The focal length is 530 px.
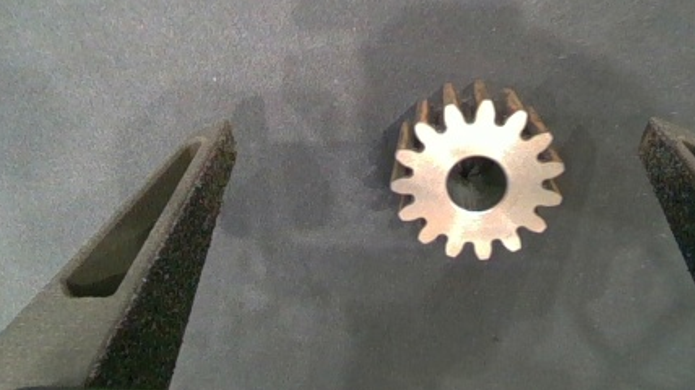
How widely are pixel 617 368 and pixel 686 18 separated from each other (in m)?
0.112

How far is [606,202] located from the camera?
14.9 cm

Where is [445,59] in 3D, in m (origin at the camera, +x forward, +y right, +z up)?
(0.140, 0.027, 0.037)

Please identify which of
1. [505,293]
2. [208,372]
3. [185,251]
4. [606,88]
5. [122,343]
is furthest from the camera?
[208,372]

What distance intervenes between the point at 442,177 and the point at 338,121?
0.040 metres

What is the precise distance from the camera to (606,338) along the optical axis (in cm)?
16.8

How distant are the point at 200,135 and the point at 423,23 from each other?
64 mm

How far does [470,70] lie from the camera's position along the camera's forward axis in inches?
5.52

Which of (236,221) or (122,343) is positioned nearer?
(122,343)

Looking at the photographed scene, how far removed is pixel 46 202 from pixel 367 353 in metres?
0.117

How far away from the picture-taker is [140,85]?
0.518ft

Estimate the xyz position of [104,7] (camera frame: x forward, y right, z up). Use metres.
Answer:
(0.150, -0.068, 0.053)

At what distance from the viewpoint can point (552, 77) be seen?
0.451 feet

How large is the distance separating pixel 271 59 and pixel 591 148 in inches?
3.69

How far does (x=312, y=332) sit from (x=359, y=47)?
9.7 cm

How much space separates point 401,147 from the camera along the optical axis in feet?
0.424

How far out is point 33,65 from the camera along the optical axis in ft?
0.528

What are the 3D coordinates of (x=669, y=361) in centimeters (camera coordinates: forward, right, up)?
(16.7, 10.5, -5.4)

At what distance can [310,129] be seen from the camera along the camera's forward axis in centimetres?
15.5

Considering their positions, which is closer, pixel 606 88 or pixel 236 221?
pixel 606 88

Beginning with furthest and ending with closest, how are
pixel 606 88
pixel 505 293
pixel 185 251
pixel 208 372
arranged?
pixel 208 372, pixel 505 293, pixel 606 88, pixel 185 251

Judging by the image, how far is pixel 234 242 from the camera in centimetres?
17.4

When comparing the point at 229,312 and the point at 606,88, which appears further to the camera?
the point at 229,312
